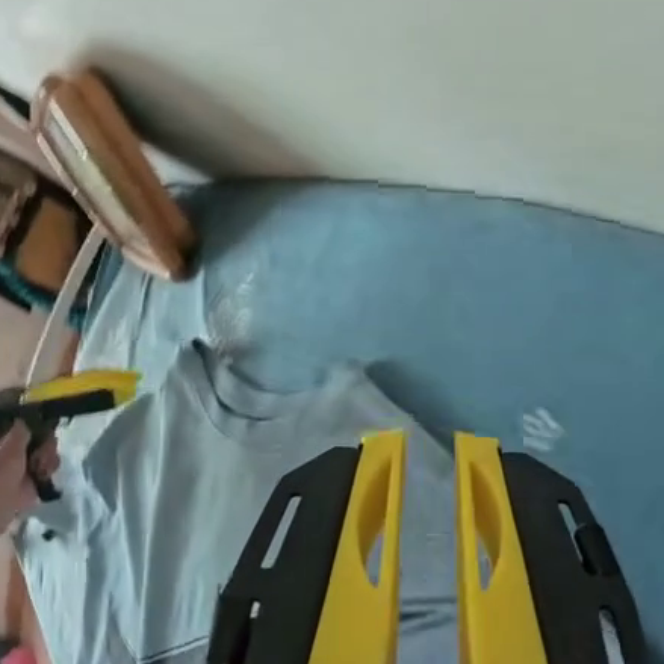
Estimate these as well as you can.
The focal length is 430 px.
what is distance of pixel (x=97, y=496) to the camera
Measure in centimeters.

71.8 cm

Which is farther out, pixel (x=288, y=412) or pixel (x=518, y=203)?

Pixel (x=288, y=412)

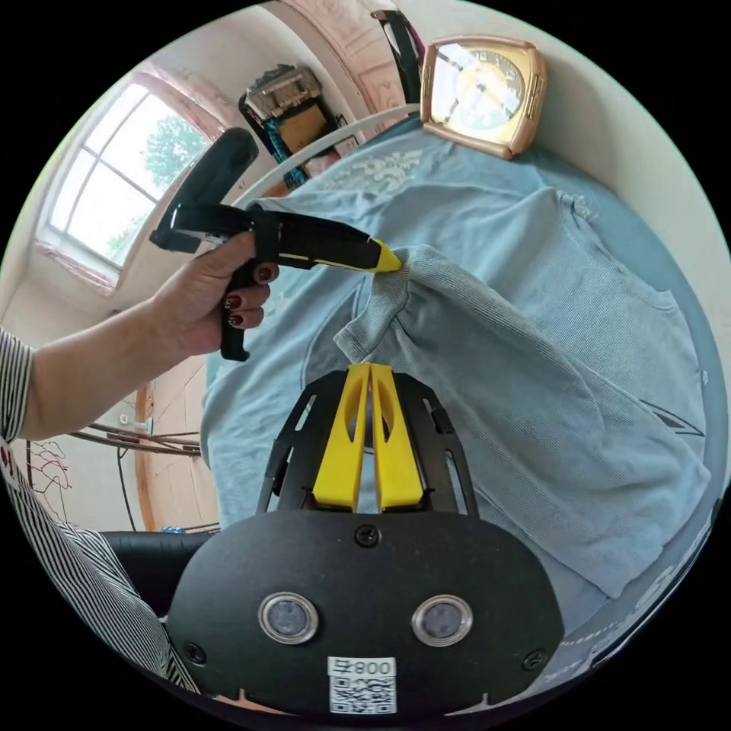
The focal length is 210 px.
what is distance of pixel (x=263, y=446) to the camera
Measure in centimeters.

34.4 cm

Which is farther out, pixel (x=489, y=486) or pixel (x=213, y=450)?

Pixel (x=213, y=450)

